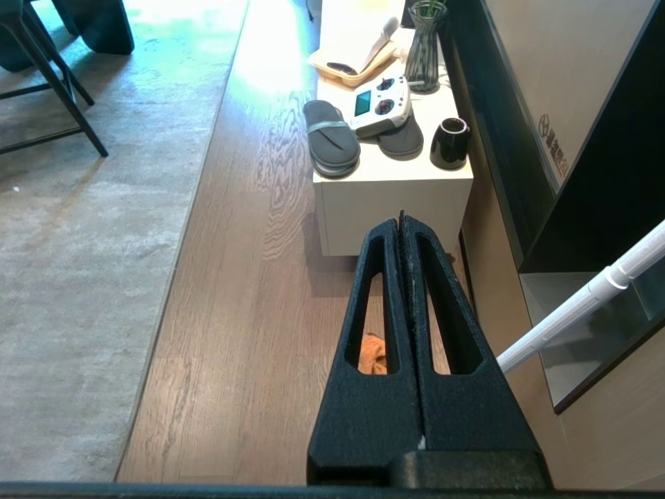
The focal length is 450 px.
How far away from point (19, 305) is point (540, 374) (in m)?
1.431

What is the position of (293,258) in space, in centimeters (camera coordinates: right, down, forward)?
(-12.4, 2.7, 141.9)

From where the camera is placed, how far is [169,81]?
2.056 metres

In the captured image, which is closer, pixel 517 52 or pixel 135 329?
pixel 517 52

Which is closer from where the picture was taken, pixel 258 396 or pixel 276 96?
pixel 258 396

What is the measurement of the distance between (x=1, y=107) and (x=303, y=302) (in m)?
1.664

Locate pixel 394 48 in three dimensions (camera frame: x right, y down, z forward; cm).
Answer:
(18.5, -60.2, 131.7)

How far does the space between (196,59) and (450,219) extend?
1.613 meters

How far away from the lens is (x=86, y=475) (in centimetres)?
108.6

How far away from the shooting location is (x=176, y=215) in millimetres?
1554

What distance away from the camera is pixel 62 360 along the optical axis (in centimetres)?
125.3

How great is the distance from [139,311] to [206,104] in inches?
39.47

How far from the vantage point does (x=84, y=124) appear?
163.4 centimetres

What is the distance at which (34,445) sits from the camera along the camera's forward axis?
111.8 centimetres

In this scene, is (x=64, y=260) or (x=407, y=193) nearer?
(x=407, y=193)

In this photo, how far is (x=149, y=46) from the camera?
225.3 cm

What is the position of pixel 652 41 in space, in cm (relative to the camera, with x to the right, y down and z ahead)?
(39.6, -25.8, 51.7)

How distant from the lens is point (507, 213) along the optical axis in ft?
3.203

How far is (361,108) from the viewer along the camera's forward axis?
113.2 cm

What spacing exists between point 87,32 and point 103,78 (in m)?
0.240

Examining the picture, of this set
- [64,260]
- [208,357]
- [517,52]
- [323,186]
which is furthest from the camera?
[64,260]

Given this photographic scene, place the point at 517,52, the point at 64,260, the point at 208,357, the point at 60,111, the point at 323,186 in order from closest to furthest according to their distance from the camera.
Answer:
the point at 517,52, the point at 323,186, the point at 208,357, the point at 64,260, the point at 60,111

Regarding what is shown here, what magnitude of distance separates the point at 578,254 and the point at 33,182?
1811 mm
